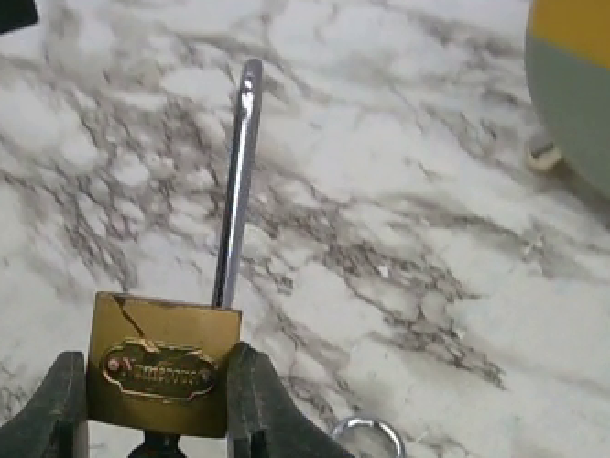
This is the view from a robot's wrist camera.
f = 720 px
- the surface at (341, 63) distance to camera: 55.2 cm
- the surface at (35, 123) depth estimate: 48.8 cm
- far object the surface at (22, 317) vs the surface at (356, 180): the surface at (356, 180)
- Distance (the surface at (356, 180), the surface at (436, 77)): 12.4 cm
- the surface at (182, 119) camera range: 50.0 cm
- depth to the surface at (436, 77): 54.7 cm
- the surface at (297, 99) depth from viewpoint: 52.1 cm
